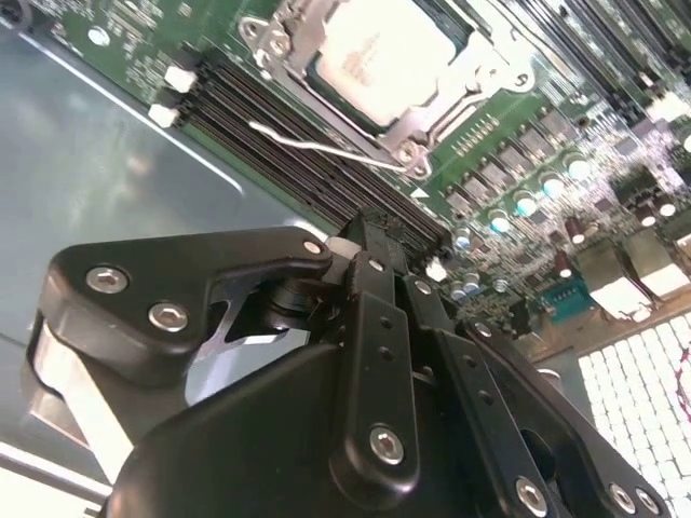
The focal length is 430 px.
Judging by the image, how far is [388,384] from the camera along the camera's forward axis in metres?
0.074

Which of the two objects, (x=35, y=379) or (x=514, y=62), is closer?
(x=35, y=379)

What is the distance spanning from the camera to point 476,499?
0.066 meters

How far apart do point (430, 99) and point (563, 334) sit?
143 mm

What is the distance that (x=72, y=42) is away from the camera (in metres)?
0.188

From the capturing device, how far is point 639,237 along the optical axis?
19.8 cm

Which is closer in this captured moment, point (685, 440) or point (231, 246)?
point (231, 246)

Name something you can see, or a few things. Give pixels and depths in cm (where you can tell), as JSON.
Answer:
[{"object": "green motherboard", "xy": [131, 49], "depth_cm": 18.6}, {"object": "thin wire locking lever", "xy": [314, 146]}, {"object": "cpu cover", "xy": [459, 87], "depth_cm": 16.7}]

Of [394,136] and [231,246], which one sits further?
[394,136]

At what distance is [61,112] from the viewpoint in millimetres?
198

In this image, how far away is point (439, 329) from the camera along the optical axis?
0.108 meters

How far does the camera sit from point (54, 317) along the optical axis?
2.63 inches

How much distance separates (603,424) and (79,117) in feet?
0.900

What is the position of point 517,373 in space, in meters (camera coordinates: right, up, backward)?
(0.043, -0.029, -0.105)

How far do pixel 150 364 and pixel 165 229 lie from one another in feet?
0.576

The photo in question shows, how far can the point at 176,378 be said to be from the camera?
0.069 metres

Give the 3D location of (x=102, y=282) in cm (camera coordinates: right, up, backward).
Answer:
(-3.9, -0.4, -6.9)

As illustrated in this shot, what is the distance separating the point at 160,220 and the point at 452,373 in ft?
0.610
